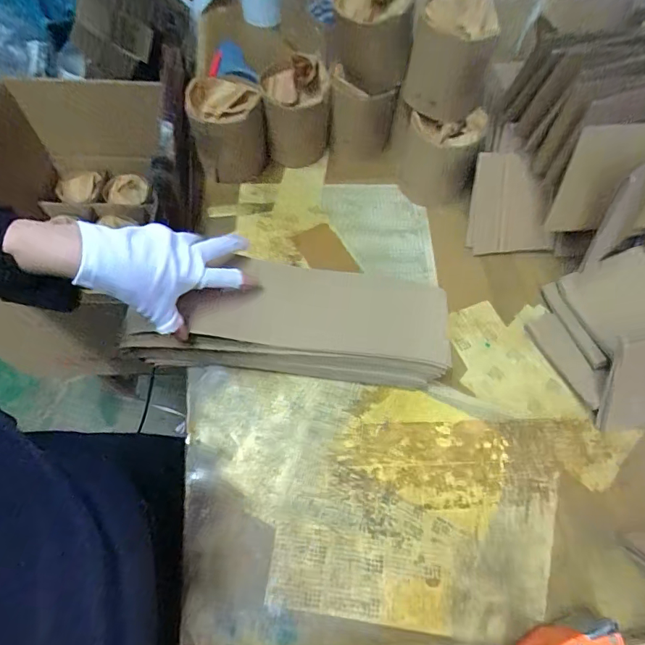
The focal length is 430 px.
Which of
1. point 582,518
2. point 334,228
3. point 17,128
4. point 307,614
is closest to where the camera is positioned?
point 307,614

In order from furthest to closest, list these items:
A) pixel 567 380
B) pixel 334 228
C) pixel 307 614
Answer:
pixel 334 228 → pixel 567 380 → pixel 307 614

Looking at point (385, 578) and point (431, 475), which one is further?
point (431, 475)

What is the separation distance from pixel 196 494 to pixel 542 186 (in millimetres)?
579

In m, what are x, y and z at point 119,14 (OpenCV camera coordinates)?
(-0.608, -0.918, 1.303)

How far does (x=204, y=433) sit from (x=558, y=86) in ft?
1.872

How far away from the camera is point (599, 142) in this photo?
0.483 m

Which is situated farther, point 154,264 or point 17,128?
point 17,128

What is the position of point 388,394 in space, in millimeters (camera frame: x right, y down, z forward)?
(82, 90, 535)

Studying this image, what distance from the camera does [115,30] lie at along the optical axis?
4.395 feet

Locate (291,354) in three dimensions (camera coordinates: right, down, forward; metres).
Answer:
(-0.037, 0.037, 0.508)

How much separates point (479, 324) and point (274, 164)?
0.441 meters

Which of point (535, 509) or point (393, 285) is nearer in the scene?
point (535, 509)

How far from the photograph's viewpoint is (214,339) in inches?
19.69

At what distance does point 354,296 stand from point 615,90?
0.363 meters

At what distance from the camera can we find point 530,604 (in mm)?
440

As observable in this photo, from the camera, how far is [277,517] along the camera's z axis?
1.546 ft

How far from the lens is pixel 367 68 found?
753 mm

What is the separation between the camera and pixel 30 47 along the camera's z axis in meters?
1.512

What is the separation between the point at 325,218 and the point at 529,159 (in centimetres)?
29.6

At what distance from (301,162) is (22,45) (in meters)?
1.419

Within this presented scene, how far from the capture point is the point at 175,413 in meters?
1.346

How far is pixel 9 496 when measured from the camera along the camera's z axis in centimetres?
21.0
